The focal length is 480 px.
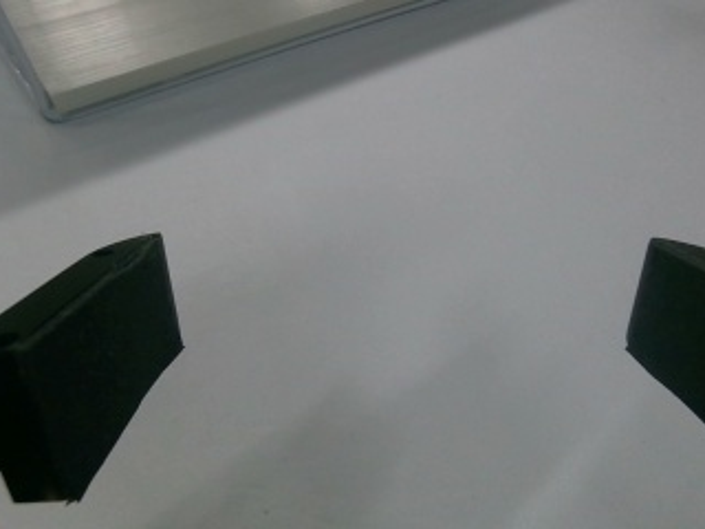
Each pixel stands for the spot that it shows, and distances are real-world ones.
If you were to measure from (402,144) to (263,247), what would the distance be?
3.40 inches

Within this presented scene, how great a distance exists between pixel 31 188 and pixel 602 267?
0.742 feet

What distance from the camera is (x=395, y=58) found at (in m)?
0.271

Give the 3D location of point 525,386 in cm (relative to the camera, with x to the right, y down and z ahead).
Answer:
(5.5, 3.9, 14.9)

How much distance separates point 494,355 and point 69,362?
125 millimetres

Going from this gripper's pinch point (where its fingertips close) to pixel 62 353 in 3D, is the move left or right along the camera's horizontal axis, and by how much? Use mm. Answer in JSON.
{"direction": "left", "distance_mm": 52}

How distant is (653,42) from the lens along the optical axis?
302 millimetres

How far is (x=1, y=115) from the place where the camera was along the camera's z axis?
0.722 ft

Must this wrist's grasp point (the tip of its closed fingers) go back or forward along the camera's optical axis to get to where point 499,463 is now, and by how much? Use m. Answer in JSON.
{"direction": "forward", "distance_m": 0.023}

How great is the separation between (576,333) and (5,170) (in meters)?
0.229

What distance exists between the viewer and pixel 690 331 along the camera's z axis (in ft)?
0.253

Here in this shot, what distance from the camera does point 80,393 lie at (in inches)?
2.64

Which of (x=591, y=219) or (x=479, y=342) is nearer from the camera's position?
(x=479, y=342)

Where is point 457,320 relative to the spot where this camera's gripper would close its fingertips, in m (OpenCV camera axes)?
(0.022, 0.017, 0.052)

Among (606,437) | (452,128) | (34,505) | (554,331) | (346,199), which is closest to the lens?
(34,505)

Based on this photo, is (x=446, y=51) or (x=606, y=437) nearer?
(x=606, y=437)

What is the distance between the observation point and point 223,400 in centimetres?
14.2

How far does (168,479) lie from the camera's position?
5.02 inches

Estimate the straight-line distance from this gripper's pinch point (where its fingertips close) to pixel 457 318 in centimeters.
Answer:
6.0

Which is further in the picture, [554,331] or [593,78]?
[593,78]

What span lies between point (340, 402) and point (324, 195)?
8.9 cm

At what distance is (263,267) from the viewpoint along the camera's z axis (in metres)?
0.174

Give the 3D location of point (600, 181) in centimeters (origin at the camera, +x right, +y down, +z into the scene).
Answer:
(11.3, -3.8, 21.3)

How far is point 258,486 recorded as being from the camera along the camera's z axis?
0.127 m

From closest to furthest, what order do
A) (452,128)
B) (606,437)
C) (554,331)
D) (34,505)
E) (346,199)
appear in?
(34,505), (606,437), (554,331), (346,199), (452,128)

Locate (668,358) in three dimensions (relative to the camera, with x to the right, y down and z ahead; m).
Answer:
(0.056, 0.017, 0.082)

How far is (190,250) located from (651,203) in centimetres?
19.5
